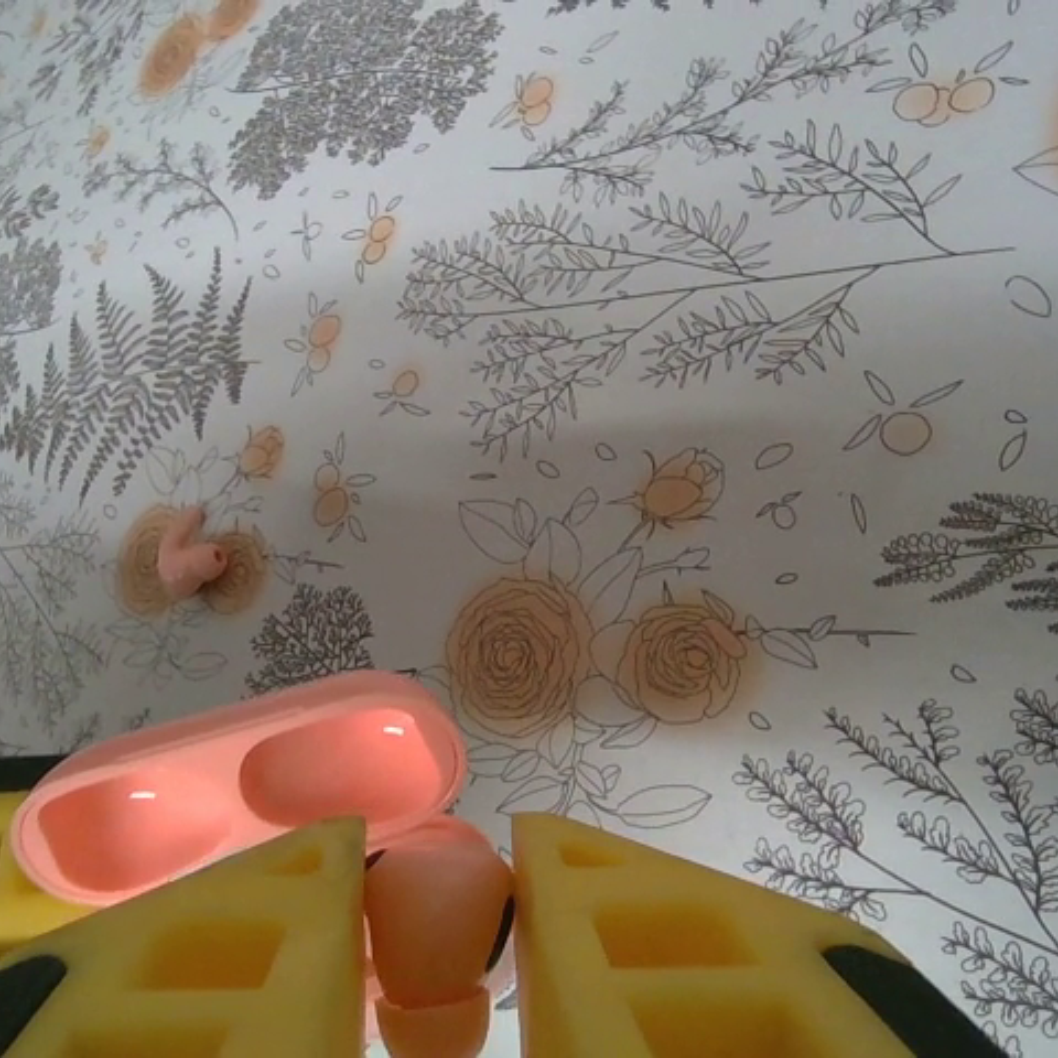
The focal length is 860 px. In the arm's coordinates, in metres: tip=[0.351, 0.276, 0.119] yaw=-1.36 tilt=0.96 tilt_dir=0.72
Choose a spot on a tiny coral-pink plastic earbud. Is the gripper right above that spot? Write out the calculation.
Tiny coral-pink plastic earbud: pixel (190, 563)
Where the gripper would land: (440, 856)
Gap right in the picture ≈ -0.152 m
Gap up in the picture ≈ 0.088 m
Picture right, in the arm's axes = (cos(yaw), sin(yaw)) = (cos(-1.36), sin(-1.36)) = (0.209, -0.978)
Picture up, in the arm's axes = (-sin(yaw), cos(yaw)) = (0.978, 0.209)
Move = gap right × picture right + gap up × picture up = -0.152 × (0.209, -0.978) + 0.088 × (0.978, 0.209) = (0.054, 0.167) m
New position = tip + move = (0.351, 0.276) + (0.054, 0.167) = (0.405, 0.443) m
Distance to move = √(0.054² + 0.167²) = 0.176 m
Lined up (within 0.02 m)? 0.176 ≥ 0.02, so no
